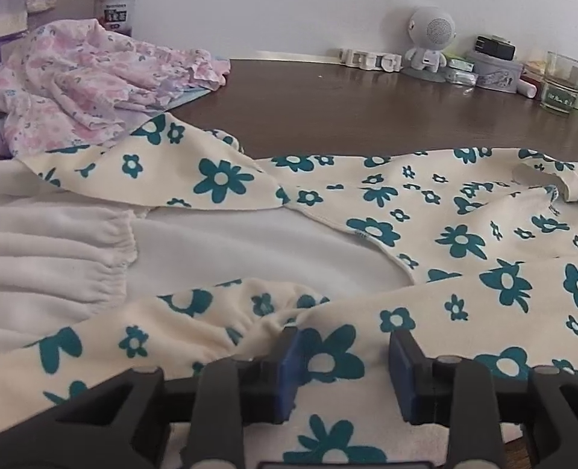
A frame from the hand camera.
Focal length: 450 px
(1) Which is closer: pixel [78, 214], pixel [379, 434]? Tell me briefly.
Solution: It's pixel [379, 434].
(2) How far does the camera sit from pixel [396, 3] in m? Tell me briefly.
Solution: Depth: 0.712 meters.
(3) depth from camera for pixel [26, 228]
Answer in m. Tell me briefly.
Solution: 0.204 meters.
(4) What's the camera's distance to pixel [229, 332] in m? Tell me briefly.
Solution: Estimated at 0.161 meters.
(5) Work out how far pixel [431, 230] is from the camera's viewpoint. Answer in m. Tell me briefly.
Solution: Estimated at 0.263 meters.
(6) How much distance separates the camera from pixel [173, 236] in m? Tell me briefly.
Solution: Estimated at 0.226 meters.
